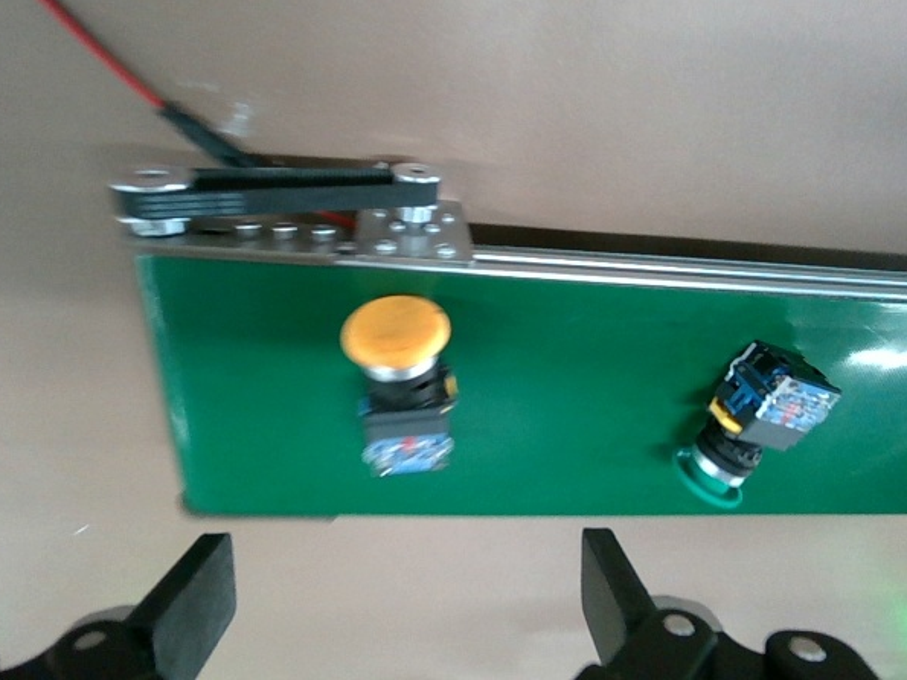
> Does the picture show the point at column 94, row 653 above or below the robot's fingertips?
below
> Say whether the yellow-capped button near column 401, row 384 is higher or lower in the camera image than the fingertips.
higher
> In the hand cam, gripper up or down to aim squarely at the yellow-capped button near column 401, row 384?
up
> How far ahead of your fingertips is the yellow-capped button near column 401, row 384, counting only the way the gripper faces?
3.3 in
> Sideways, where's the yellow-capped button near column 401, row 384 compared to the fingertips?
0.4 in left
